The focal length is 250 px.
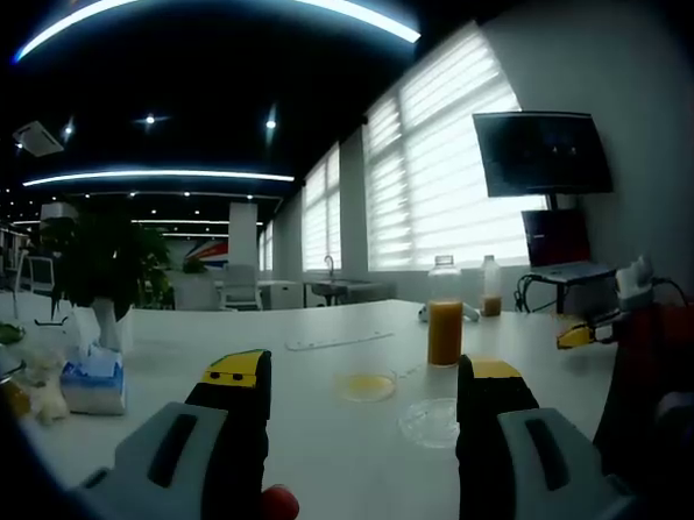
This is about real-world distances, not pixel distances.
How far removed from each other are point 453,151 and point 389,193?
2.556ft

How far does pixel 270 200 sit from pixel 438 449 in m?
5.40

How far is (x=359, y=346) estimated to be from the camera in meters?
0.61

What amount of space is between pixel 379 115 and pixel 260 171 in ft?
8.01

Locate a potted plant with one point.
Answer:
(105, 261)

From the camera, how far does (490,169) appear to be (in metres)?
0.80

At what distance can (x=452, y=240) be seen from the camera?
5.101 ft

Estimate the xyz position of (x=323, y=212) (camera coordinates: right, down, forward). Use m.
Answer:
(-0.361, -0.717, 3.654)

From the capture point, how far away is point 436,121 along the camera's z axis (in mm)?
1620

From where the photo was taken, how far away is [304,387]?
0.39 meters

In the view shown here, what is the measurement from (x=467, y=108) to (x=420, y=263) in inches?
48.22

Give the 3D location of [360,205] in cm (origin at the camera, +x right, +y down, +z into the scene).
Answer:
(14.4, -59.4, 262.9)

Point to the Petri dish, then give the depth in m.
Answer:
(367, 386), 0.387 m

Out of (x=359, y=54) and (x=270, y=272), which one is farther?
(x=270, y=272)

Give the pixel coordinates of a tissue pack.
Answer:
(93, 377)

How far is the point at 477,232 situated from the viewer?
136.9 centimetres

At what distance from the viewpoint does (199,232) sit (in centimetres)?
474.4

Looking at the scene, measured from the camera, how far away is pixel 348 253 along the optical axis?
2.85 meters

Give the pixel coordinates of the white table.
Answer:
(326, 470)

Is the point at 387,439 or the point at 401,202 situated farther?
the point at 401,202

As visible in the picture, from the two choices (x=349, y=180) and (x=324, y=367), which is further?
(x=349, y=180)
